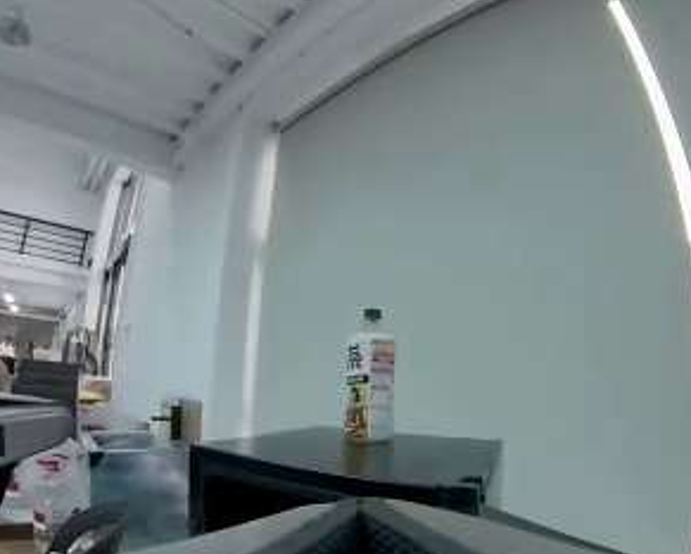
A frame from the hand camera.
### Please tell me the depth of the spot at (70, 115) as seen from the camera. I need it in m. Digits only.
2.374

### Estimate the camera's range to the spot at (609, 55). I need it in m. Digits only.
0.880

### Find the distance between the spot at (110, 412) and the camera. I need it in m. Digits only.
3.054

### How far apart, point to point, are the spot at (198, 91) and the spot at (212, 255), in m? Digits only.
1.370

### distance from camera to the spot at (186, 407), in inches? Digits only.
71.1

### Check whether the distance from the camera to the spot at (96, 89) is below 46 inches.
no

